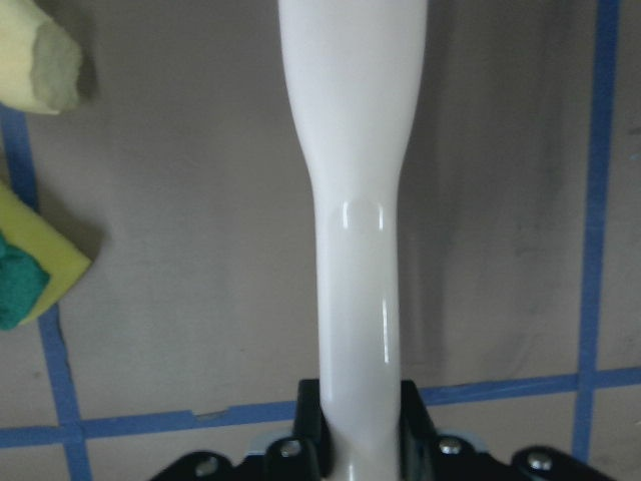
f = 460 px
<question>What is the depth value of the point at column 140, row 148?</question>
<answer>18.9cm, roughly.</answer>
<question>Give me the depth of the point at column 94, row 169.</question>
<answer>I'd say 18.9cm.</answer>
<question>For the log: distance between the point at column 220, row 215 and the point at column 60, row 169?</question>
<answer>Roughly 6.7cm.</answer>
